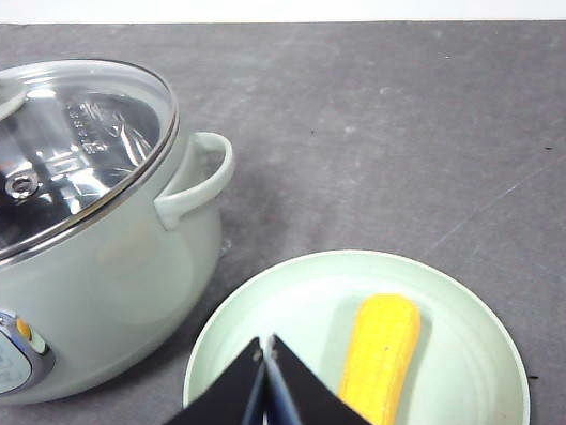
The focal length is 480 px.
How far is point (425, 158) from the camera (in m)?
0.452
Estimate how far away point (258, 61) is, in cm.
65.1
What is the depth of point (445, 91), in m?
0.524
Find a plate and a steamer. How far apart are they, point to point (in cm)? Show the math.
Plate: pixel (472, 375), depth: about 29.3 cm
Steamer: pixel (109, 278), depth: about 26.6 cm
Offset across the image: about 21.9 cm
Depth offset = 29.3 - 26.6 = 2.7 cm
Straight-line distance = sqrt(offset across the image^2 + depth offset^2) = sqrt(21.9^2 + 2.7^2) = 22.1 cm
